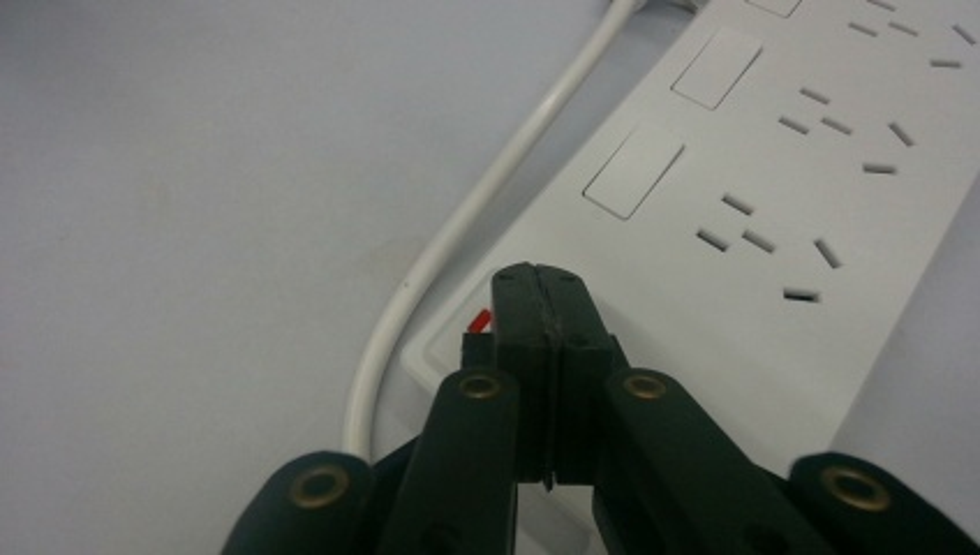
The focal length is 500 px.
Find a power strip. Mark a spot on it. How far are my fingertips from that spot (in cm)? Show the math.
Where the fingertips would meet: pixel (528, 306), depth ≈ 11.2 cm
Power strip: pixel (747, 211), depth ≈ 12.5 cm
Forward = object depth - fingertip depth = 12.5 - 11.2 = 1.3 cm
Right of the fingertips ≈ 5.5 cm
Down from the fingertips ≈ -2.3 cm
Distance = sqrt(forward^2 + right^2 + down^2) = sqrt(1.3^2 + 5.5^2 + (-2.3)^2) = 6.1 cm
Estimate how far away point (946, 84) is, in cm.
13.6
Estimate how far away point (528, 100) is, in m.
0.176
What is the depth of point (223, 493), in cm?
13.0
